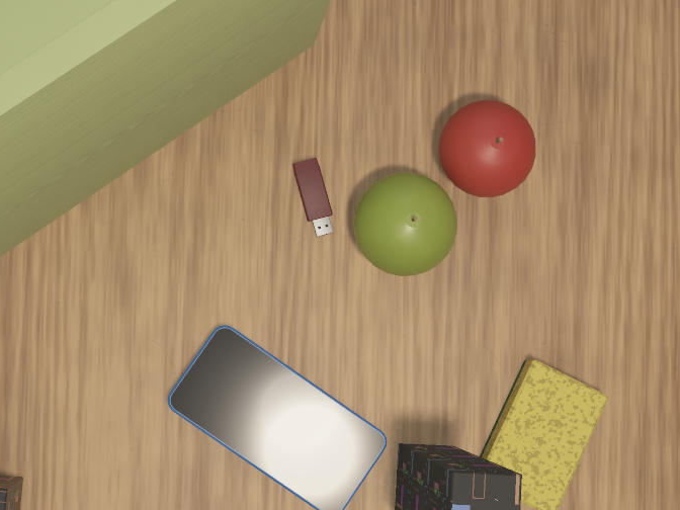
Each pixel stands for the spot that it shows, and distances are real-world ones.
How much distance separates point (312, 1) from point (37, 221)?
237 mm

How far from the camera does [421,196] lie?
84.3cm

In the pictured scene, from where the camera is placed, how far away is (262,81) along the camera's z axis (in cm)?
90.0

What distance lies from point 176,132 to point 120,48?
30.4 centimetres

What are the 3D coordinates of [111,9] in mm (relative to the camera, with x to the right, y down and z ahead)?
(-97, -104, 547)

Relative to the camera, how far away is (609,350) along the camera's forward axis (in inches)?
35.97

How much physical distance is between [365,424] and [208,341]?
122mm

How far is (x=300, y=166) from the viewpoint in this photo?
0.89m

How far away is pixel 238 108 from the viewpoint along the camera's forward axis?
89.7cm

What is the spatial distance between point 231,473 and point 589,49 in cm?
39.7

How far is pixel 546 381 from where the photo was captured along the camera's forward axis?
88.0cm

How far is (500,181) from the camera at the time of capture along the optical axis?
86.0 centimetres

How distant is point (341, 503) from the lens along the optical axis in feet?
2.88

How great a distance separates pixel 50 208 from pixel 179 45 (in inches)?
9.14

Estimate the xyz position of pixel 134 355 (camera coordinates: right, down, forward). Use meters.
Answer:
(-0.141, 0.069, 0.878)

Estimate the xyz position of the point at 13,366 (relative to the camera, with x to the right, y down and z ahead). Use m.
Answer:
(-0.220, 0.075, 0.869)

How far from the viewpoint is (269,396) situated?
878 millimetres
